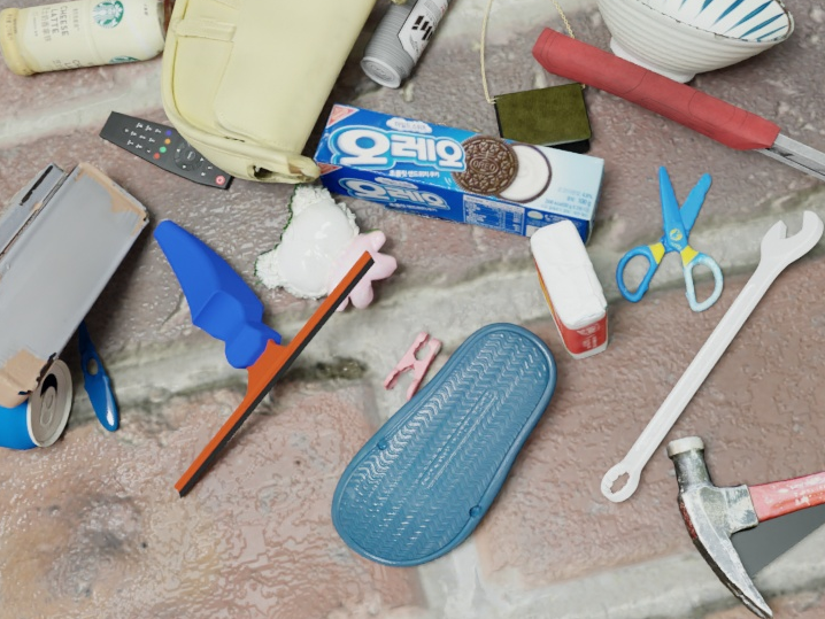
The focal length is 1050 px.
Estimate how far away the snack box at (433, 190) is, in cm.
84.6
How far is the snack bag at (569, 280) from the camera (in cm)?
78.6
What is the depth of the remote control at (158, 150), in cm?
90.0
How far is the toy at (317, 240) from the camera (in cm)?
84.5
